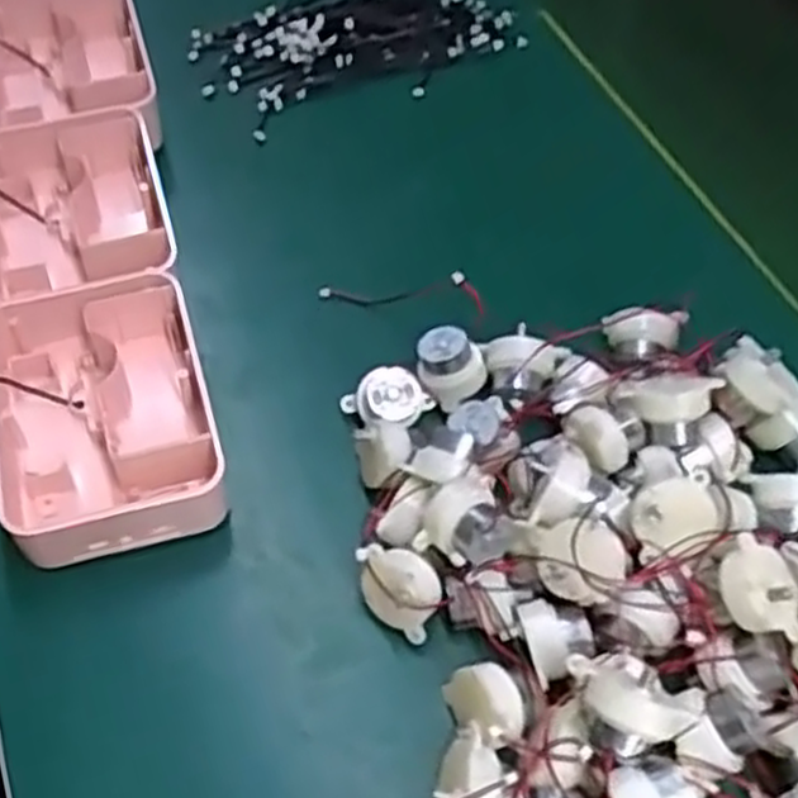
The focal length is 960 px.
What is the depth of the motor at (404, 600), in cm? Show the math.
Edges: (411, 550), (411, 644)
Actual size ~ 4.0 cm
Size in pixels = 644 - 550 = 94 px
Distance = focal length * actual size / size in pixels = 960 * 4.0 / 94 = 40.9 cm
